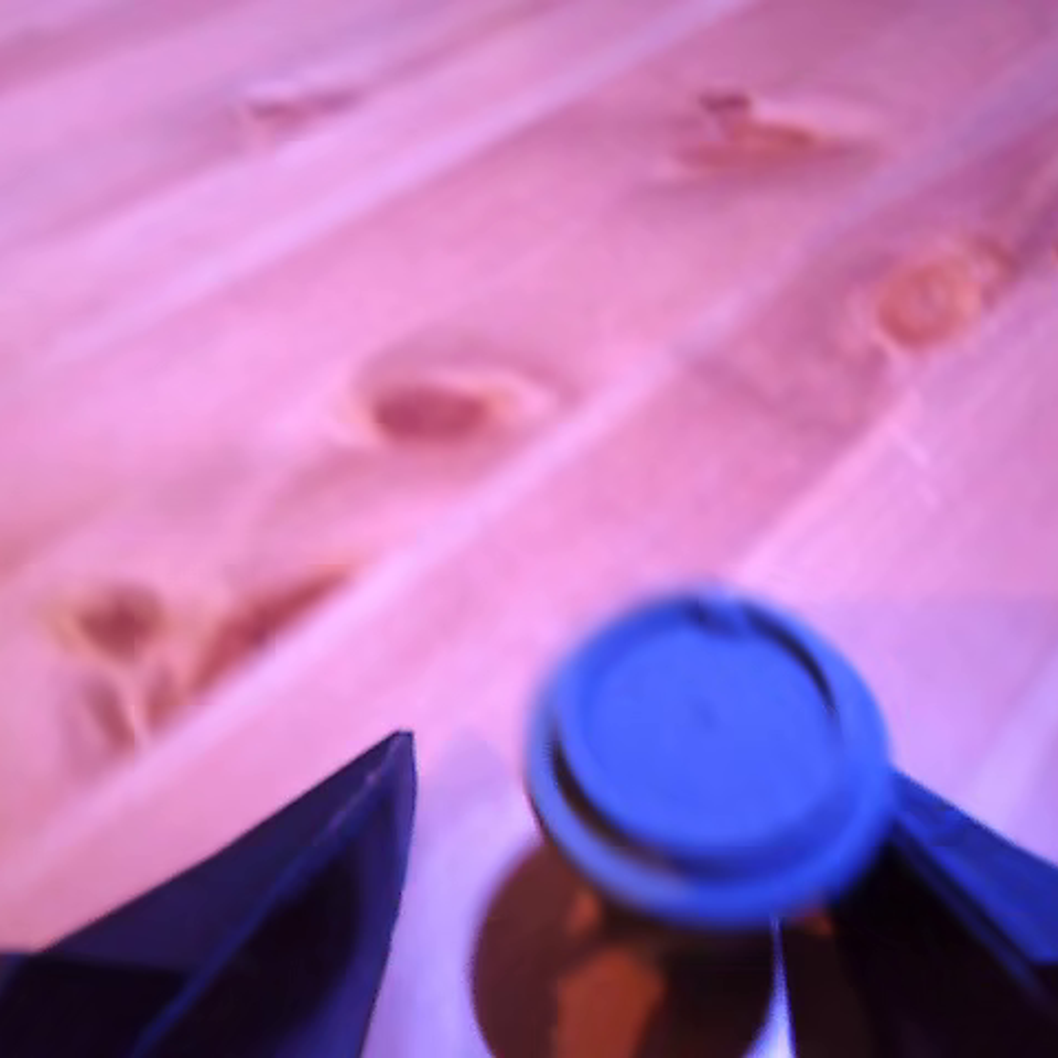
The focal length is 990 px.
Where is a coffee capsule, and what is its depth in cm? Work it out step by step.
Position in the image: (710, 752)
Endpoints: (587, 639), (840, 892)
Size in pixels = √((840 − 587)² + (892 − 639)²) = 358 px
True size ≈ 3.4 cm
Depth = focal length × true size / size in pixels = 990 × 3.4 / 358 = 9.4 cm
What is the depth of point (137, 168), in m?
0.272
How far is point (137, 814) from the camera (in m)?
0.139
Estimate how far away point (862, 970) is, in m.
0.105
